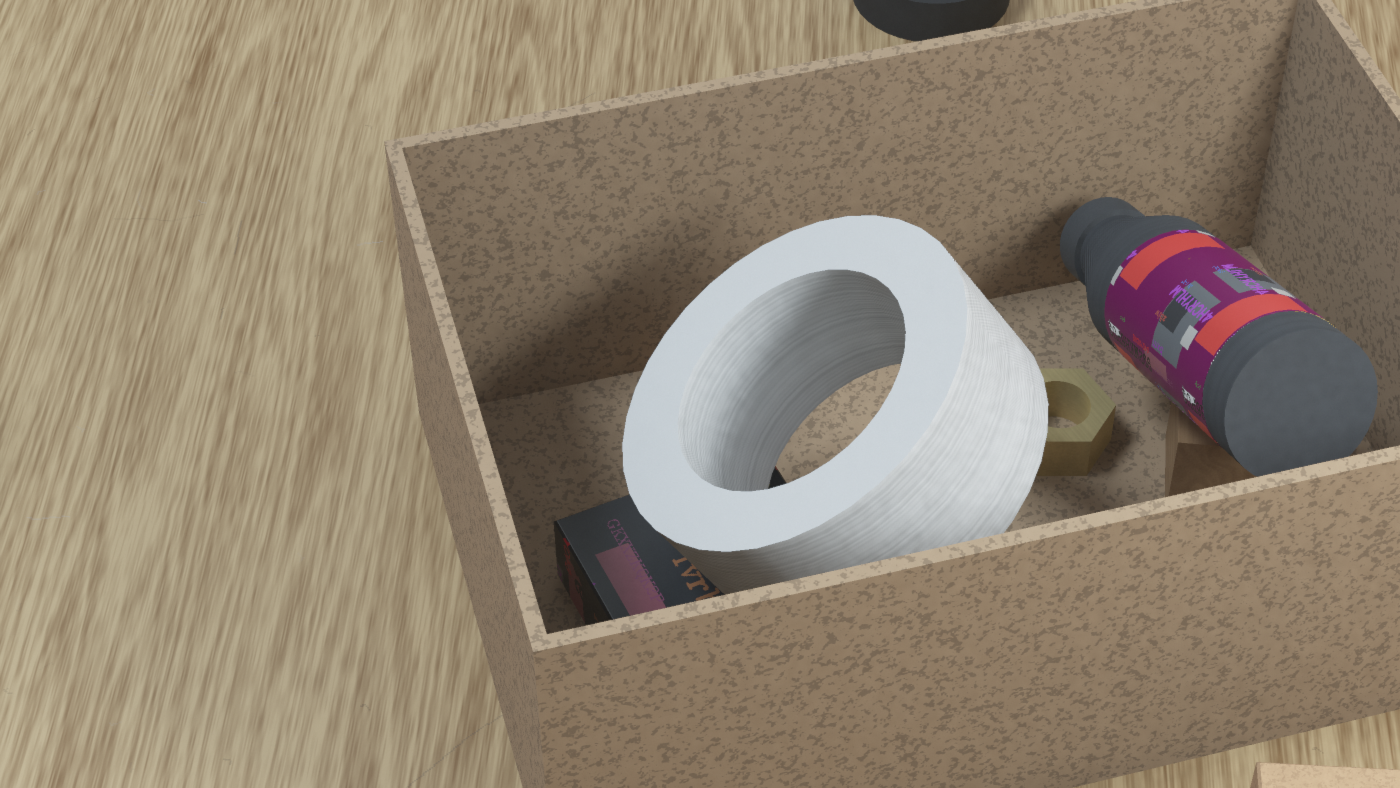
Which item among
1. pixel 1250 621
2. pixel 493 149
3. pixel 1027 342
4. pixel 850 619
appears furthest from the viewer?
pixel 1027 342

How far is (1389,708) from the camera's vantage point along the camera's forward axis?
80.4 cm

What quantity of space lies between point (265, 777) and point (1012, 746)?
220 mm

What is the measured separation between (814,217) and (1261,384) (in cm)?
17.9

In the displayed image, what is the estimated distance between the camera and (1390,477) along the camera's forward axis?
718 millimetres

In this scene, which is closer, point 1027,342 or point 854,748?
point 854,748

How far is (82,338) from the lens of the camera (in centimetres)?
91.8

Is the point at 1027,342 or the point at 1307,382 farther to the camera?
the point at 1027,342

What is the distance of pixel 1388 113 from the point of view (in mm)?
812

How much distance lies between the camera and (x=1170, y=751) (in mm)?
788

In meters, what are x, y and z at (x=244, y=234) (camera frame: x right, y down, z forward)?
(-0.162, -0.057, 0.952)

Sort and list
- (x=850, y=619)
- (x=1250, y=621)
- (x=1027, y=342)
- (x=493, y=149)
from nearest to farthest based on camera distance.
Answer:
(x=850, y=619) < (x=1250, y=621) < (x=493, y=149) < (x=1027, y=342)

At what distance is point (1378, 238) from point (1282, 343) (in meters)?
0.11

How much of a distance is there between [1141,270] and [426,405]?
0.23 metres

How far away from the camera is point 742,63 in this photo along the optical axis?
1.01 m

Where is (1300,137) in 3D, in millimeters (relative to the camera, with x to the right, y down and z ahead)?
(197, -84, 879)

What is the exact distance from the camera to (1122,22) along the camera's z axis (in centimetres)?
84.5

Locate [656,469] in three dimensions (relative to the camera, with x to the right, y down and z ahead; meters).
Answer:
(-0.013, 0.022, 0.772)

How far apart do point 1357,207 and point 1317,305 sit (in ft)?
0.18

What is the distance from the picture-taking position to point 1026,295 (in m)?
0.92

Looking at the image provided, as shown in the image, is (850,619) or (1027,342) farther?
(1027,342)

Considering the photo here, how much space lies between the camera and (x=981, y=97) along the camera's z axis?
0.85m

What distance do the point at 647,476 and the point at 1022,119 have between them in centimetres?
18.8
